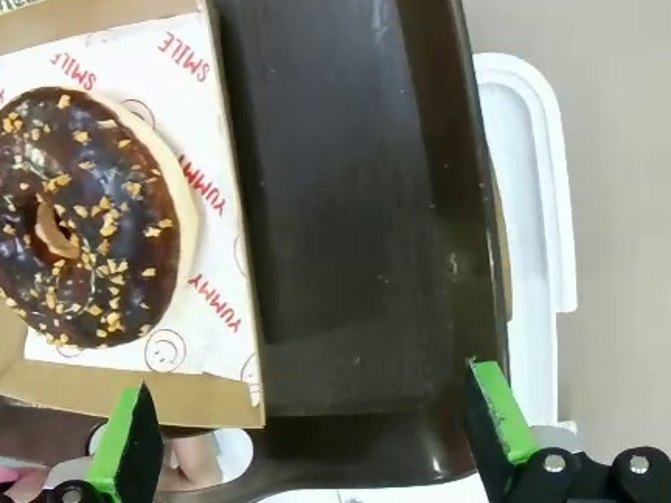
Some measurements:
lens-to-point (187,84) distance = 16.3 centimeters
camera distance difference point (586,10) vs point (202,202) = 15.3 centimeters
sensor-to-point (660,233) distance = 36.7 centimeters
point-to-point distance point (202,202)–point (586,10) = 29.8 centimeters
depth of point (670,160) = 35.0 centimeters
